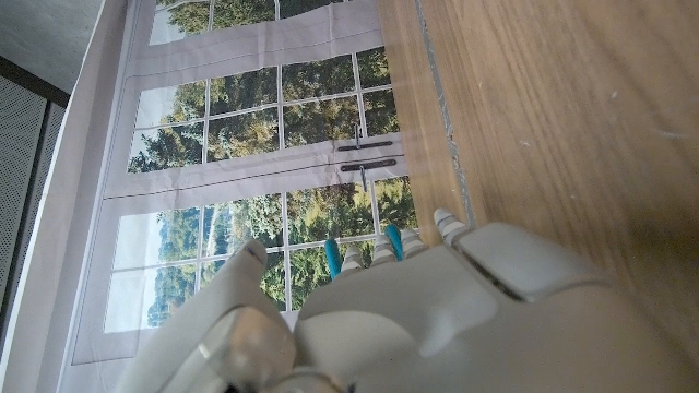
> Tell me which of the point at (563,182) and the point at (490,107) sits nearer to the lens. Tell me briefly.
It looks like the point at (563,182) is nearer.
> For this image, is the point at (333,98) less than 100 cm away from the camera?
Yes.
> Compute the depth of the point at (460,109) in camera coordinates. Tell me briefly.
23.2 cm.
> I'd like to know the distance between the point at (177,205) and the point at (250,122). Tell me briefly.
Straight line: 25.0 cm.
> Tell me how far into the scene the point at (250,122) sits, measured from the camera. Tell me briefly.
About 60.8 cm from the camera.
